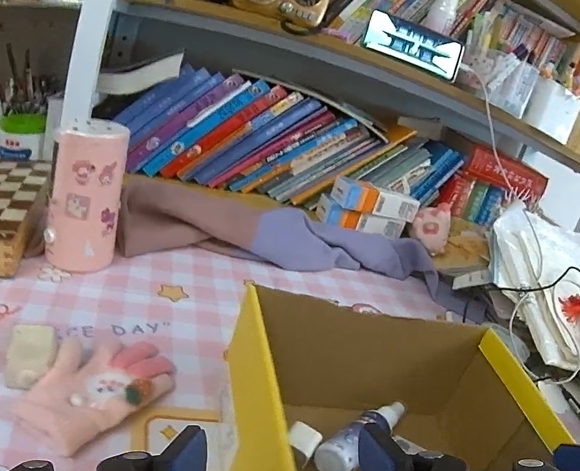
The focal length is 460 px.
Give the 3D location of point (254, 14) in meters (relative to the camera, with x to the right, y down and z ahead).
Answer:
(-0.046, -0.307, 0.576)

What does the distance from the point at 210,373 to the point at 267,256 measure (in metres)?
0.247

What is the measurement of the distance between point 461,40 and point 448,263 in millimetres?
380

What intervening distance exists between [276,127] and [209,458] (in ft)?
1.752

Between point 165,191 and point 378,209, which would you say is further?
point 378,209

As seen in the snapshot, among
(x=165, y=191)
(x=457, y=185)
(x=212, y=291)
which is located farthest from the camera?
(x=457, y=185)

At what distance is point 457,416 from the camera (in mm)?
402

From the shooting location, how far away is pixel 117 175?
46.8 centimetres

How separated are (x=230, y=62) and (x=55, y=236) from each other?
0.487 m

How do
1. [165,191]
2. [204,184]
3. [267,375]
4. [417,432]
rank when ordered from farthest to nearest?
[204,184] > [165,191] > [417,432] > [267,375]

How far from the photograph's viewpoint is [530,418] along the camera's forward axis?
31.3 centimetres

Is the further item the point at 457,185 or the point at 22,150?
the point at 457,185

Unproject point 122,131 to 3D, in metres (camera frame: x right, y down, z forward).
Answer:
(-0.177, -0.117, 0.461)

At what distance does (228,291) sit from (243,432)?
0.283 metres

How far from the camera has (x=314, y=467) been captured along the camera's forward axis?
1.078 feet

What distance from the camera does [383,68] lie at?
25.72 inches

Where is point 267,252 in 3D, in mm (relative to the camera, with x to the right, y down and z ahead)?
(-30, 23, 621)

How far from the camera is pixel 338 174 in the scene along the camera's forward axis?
2.464ft

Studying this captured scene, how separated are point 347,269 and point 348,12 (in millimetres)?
411

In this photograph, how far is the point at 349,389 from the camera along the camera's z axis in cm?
39.3

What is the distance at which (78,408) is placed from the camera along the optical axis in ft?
0.960

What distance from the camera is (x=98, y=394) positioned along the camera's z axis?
31.3 centimetres

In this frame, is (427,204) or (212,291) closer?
(212,291)
